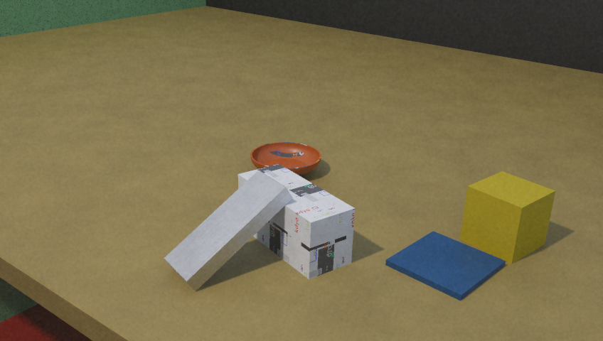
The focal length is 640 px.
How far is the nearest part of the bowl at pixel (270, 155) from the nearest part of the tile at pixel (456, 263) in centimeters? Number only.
18
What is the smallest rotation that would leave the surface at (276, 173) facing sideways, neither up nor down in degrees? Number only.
90
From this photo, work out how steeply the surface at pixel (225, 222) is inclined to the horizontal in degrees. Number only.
32
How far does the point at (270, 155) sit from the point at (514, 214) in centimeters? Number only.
34
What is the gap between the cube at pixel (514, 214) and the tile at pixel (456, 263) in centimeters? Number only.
1
